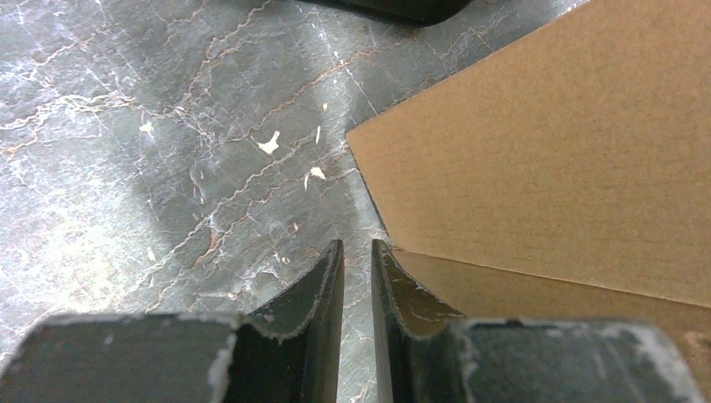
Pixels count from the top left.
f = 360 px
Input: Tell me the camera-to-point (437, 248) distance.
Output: 0.147 metres
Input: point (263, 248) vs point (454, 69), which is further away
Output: point (454, 69)
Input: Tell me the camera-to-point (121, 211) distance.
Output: 0.131 metres
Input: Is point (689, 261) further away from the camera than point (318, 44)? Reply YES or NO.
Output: NO
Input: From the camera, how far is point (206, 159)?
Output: 0.143 metres
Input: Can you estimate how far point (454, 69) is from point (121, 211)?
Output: 0.172 metres
